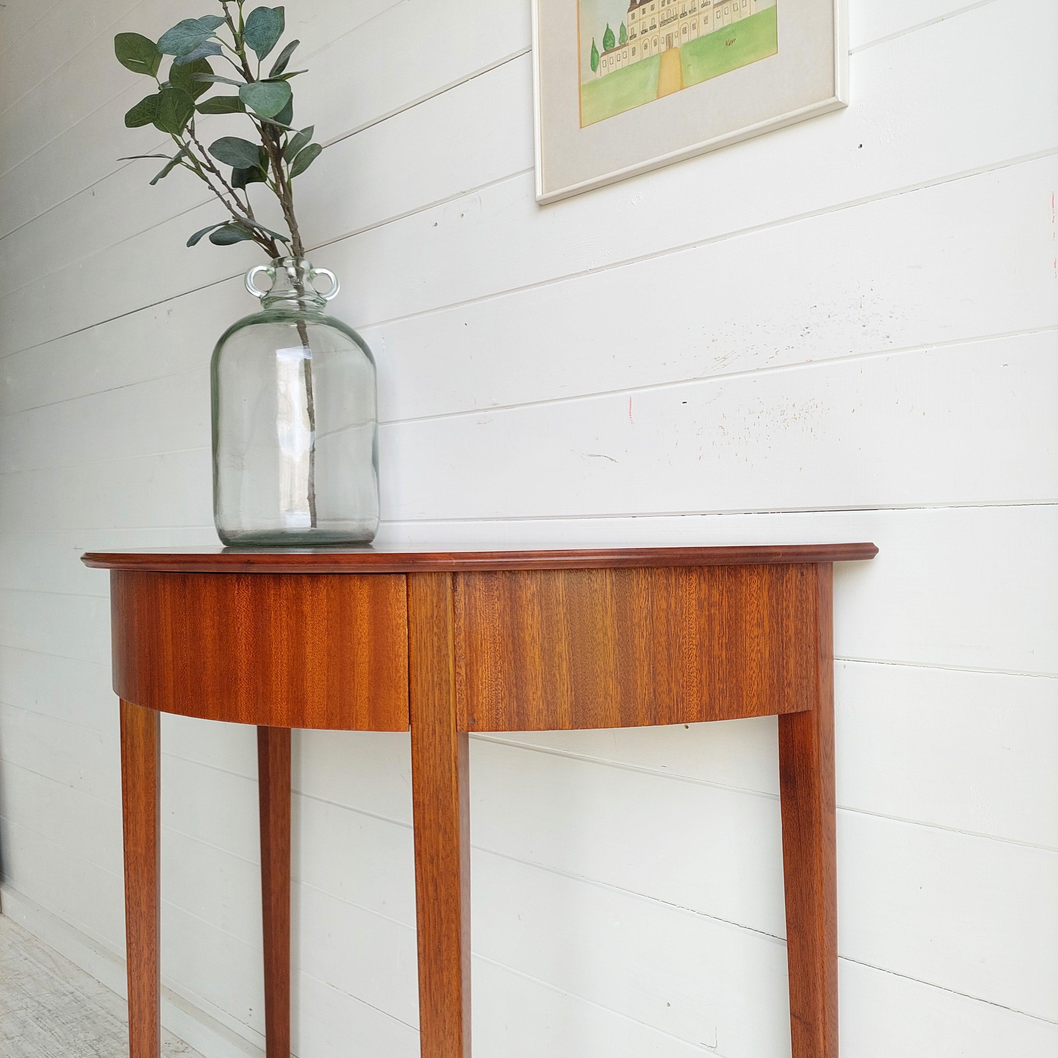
the clear glass jar vase at pixel (294, 420) to the wooden table top at pixel (456, 555) depth separation (cm) = 48
farther target (the spot at pixel (377, 743), the spot at pixel (1051, 276)) = spot at pixel (377, 743)
the spot at pixel (1026, 62) camera distance (cm) = 133
the spot at pixel (943, 182) depth value (cm) = 138
estimated 3D distance, the clear glass jar vase at pixel (294, 420) to the wooden table top at pixel (456, 555) (cm) = 55
Distance (the spot at pixel (1051, 276), the spot at pixel (377, 743)) (cm) = 105
